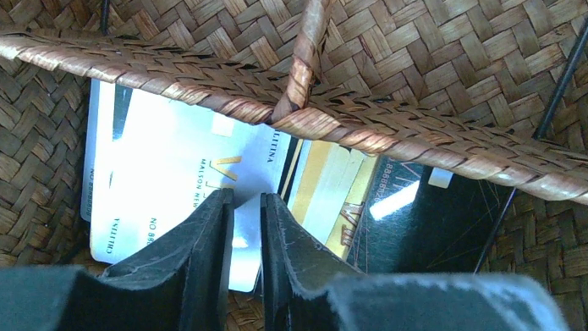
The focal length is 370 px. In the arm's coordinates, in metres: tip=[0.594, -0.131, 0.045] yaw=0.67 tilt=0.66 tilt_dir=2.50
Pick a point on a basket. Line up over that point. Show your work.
Basket: pixel (378, 41)
Spot straight below the gripper: (251, 191)
Error right in the picture ≈ 0.049 m
Error up in the picture ≈ 0.062 m
Picture right, in the arm's axes = (cos(yaw), sin(yaw)) = (cos(0.67), sin(0.67)) = (0.784, 0.621)
Picture up, in the arm's axes = (-sin(yaw), cos(yaw)) = (-0.621, 0.784)
Move = error right × picture right + error up × picture up = 0.049 × (0.784, 0.621) + 0.062 × (-0.621, 0.784) = (0.000, 0.079) m
Target = tip + move = (0.594, -0.131) + (0.000, 0.079) = (0.594, -0.052) m
Length of the move = √(0.000² + 0.079²) = 0.079 m
Lined up already (within 0.02 m)? 0.079 ≥ 0.02, so no
